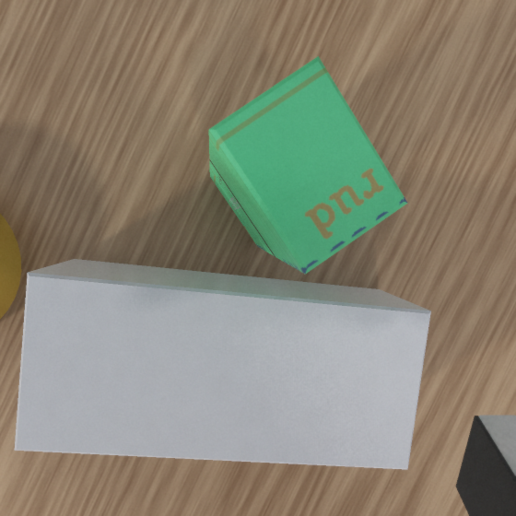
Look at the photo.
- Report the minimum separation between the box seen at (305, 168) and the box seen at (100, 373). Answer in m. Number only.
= 0.011
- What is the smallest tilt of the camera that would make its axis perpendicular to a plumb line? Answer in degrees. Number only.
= 82
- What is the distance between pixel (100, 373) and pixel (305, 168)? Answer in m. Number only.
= 0.078
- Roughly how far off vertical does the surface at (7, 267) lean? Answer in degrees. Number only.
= 0
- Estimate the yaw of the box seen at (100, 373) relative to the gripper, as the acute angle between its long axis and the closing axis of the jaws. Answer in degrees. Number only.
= 7
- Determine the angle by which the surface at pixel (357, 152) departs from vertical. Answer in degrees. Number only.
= 90
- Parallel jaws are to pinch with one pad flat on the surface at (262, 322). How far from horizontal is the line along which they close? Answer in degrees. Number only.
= 90
